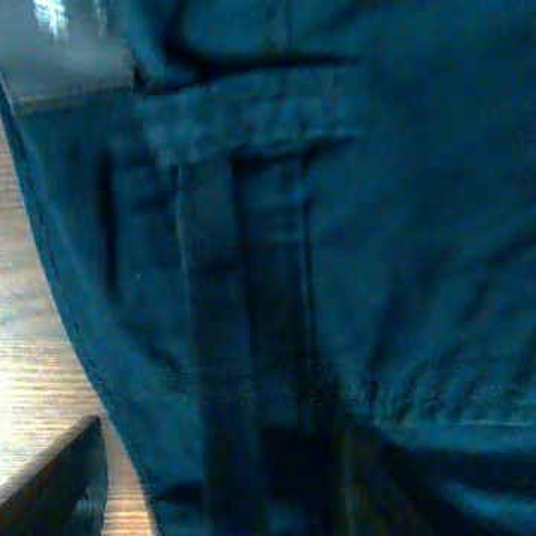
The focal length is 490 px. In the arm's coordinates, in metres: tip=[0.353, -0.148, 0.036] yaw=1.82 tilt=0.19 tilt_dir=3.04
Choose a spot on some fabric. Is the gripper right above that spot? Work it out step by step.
Fabric: at (367, 221)
Going straight down, the gripper lands at: (215, 352)
Gap right in the picture ≈ 0.041 m
Gap up in the picture ≈ 0.035 m
Picture right, in the arm's axes = (cos(yaw), sin(yaw)) = (cos(1.82), sin(1.82)) = (-0.247, 0.969)
Picture up, in the arm's axes = (-sin(yaw), cos(yaw)) = (-0.969, -0.247)
Move = gap right × picture right + gap up × picture up = 0.041 × (-0.247, 0.969) + 0.035 × (-0.969, -0.247) = (-0.044, 0.031) m
Goal = tip + move = (0.353, -0.148) + (-0.044, 0.031) = (0.309, -0.117) m
Length of the move = √((-0.044)² + 0.031²) = 0.054 m
Lined up (within 0.02 m)? 0.054 ≥ 0.02, so no
